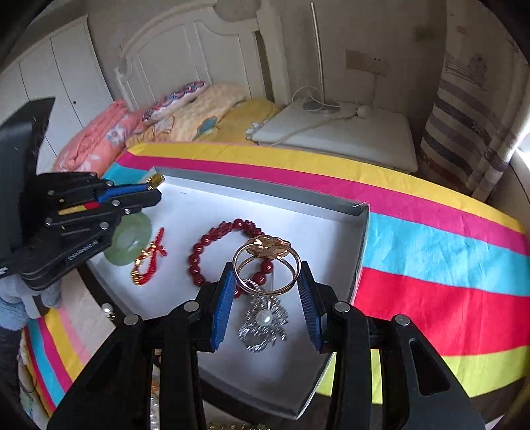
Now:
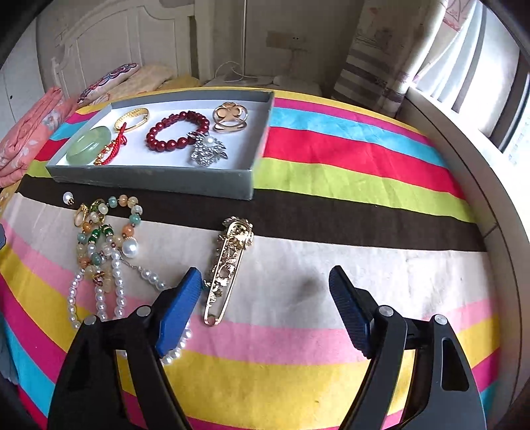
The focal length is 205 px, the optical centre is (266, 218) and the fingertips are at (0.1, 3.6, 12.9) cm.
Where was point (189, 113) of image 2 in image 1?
[247, 223]
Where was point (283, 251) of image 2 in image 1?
out of view
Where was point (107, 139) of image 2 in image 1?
[147, 239]
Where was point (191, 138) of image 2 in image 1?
[244, 289]
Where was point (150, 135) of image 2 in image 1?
[193, 258]
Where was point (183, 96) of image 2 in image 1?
[241, 185]
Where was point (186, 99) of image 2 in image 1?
[247, 189]
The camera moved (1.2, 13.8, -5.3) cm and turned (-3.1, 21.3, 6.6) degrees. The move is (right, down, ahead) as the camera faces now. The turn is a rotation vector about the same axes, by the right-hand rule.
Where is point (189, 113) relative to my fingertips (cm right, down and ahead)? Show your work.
In image 1: (247, 223)
Lens distortion: too large to triangulate
Estimated depth ≈ 22.1 cm
Right of the camera ≈ -9.8 cm
Down from the camera ≈ -13.4 cm
Offset = (right, down, depth) − fingertips = (-9.8, -13.4, 22.1) − (0.1, 3.6, 12.9) = (-9.9, -17.0, 9.2) cm
Would the fingertips close on that exact spot? no
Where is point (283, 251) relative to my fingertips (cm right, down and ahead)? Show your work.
In image 1: out of view, so can't triangulate
Estimated depth ≈ 13.5 cm
Right of the camera = (x − centre x) × depth / focal length = (283 − 266) × 13.5 / 205 = 1.1 cm
Down from the camera = (y − centre y) × depth / focal length = (251 − 218) × 13.5 / 205 = 2.2 cm
Offset = (right, down, depth) − fingertips = (1.1, 2.2, 13.5) − (0.1, 3.6, 12.9) = (1.0, -1.4, 0.6) cm
Would the fingertips close on that exact spot? maybe
